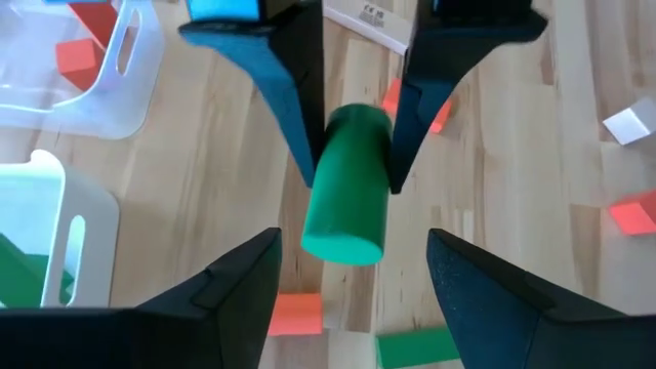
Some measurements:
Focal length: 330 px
how wide the green block located at column 342, row 240 is (centimeters)? Format: JSON
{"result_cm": 2.8}
How long is the green block located at column 342, row 240 in actual size (centimeters)? Format: JSON
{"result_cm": 6.5}
Distance of the green block located at column 342, row 240 from the lens (centimeters)? Format: JSON
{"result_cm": 11.5}
What distance separates the red block located at column 633, row 210 from the camera (centimeters)? Format: JSON
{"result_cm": 29.2}
